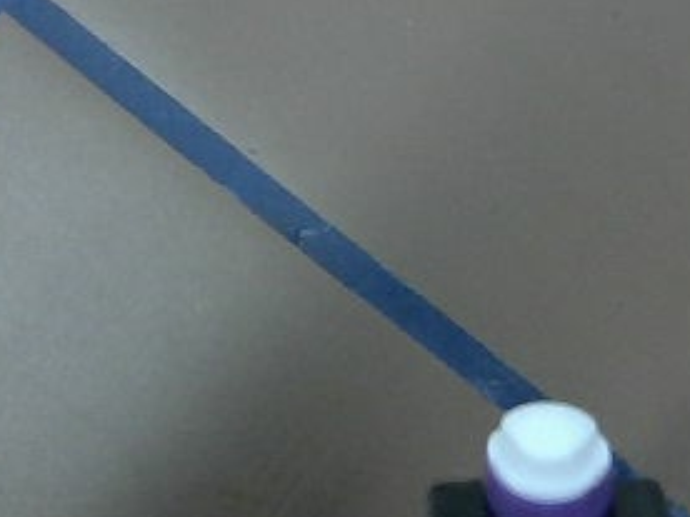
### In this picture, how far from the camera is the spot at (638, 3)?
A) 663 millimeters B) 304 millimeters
B)

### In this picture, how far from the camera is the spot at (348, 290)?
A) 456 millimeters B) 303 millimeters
B)

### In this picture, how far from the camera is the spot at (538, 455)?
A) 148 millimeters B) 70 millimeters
A)

